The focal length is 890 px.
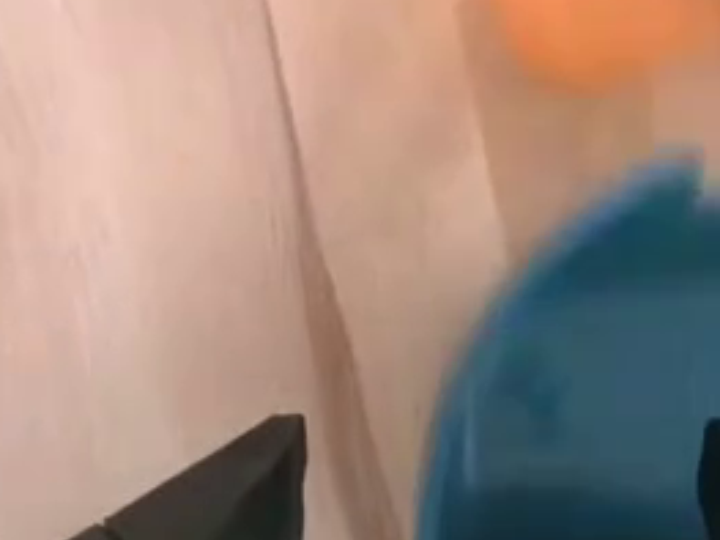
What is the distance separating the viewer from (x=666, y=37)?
0.22 metres

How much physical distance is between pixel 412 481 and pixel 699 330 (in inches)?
3.22

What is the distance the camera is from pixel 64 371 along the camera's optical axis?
0.22 metres

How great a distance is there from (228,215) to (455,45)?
0.07 m

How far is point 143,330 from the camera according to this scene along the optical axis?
21.9cm

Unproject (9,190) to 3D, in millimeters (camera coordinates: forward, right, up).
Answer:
(219, -83, 19)

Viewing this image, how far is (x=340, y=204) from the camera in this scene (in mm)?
221

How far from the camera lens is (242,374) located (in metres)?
0.22

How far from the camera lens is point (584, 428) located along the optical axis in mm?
217

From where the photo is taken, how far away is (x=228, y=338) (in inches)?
8.64

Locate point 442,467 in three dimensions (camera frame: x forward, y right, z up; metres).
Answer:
(0.214, 0.020, -0.048)

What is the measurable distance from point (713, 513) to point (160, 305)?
15.0cm

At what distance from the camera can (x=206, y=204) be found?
0.22 metres

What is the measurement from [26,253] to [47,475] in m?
0.05

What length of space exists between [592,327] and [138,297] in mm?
112

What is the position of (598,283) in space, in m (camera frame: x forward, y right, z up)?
(0.217, 0.059, -0.003)

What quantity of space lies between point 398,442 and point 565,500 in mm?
44

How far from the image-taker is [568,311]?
0.715 ft
